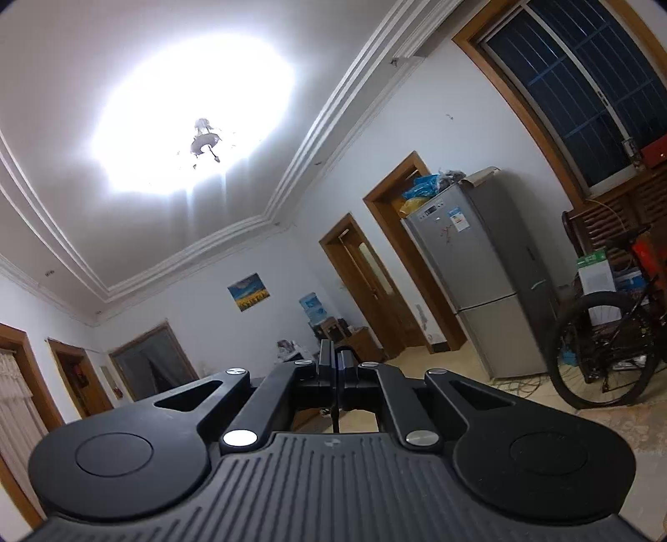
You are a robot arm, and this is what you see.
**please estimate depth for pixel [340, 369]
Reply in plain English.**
It's 0.10 meters away.

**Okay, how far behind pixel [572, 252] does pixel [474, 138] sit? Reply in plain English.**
Approximately 0.27 meters.

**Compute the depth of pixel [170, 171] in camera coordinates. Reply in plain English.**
Approximately 2.18 meters.

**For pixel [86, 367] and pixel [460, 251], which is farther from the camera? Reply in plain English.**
Pixel [86, 367] sits farther back.

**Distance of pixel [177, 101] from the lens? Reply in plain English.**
It's roughly 1.57 meters from the lens.

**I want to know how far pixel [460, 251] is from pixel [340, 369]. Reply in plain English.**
~2.01 meters

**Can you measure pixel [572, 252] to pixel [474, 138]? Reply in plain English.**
The distance is about 1.13 meters.

